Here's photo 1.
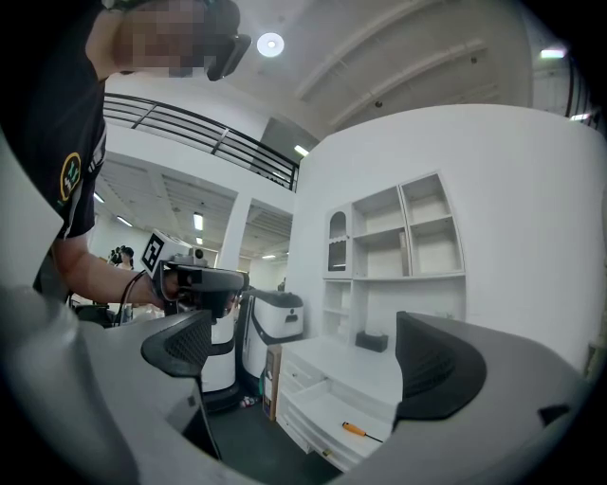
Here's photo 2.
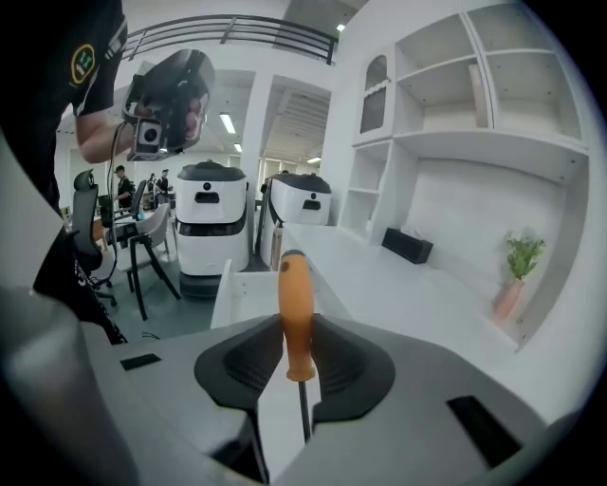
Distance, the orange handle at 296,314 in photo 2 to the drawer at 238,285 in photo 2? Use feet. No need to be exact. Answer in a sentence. From the orange handle at 296,314 in photo 2 to the drawer at 238,285 in photo 2 it is 1 ft.
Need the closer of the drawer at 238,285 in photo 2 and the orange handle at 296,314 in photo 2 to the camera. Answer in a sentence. Between the drawer at 238,285 in photo 2 and the orange handle at 296,314 in photo 2, the lens is nearest to the orange handle.
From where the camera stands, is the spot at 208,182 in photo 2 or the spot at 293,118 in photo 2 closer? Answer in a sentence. Of the spot at 208,182 in photo 2 and the spot at 293,118 in photo 2, the lower depth value goes to the spot at 208,182 in photo 2.
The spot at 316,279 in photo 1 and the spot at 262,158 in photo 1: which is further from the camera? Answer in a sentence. Ranking the spot at 316,279 in photo 1 and the spot at 262,158 in photo 1 by depth, the farther comes out as the spot at 262,158 in photo 1.
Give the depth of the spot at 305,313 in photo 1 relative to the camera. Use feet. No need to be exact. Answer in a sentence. The depth of the spot at 305,313 in photo 1 is 5 ft.
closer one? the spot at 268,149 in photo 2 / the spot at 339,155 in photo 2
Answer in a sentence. Looking at the spot at 268,149 in photo 2 and the spot at 339,155 in photo 2, the camera sits closer to the spot at 339,155 in photo 2.
